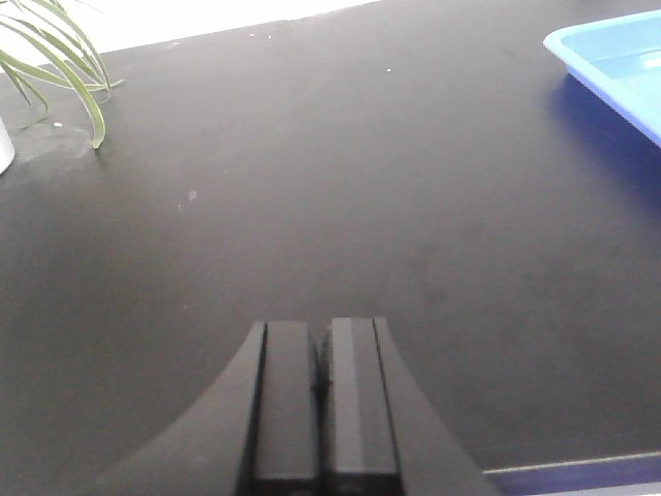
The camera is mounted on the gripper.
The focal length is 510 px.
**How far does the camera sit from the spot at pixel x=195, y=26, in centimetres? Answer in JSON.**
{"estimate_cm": 80.4}

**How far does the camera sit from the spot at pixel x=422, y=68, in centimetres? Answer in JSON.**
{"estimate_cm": 54.0}

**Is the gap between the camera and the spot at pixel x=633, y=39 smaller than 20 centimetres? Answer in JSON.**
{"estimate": false}

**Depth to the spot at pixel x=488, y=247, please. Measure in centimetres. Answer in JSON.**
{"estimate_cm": 30.6}

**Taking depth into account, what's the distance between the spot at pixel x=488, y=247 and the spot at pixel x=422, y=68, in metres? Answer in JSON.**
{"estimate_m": 0.295}

